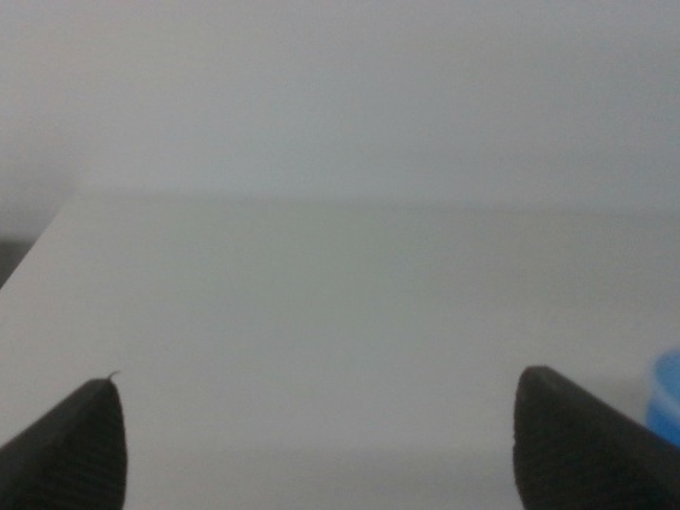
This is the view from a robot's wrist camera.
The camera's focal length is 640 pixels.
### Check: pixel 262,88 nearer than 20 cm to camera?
No

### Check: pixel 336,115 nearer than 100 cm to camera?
Yes

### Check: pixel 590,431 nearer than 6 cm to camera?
No

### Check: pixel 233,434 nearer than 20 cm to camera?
No

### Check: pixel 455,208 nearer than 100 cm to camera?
Yes

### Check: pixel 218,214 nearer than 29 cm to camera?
No

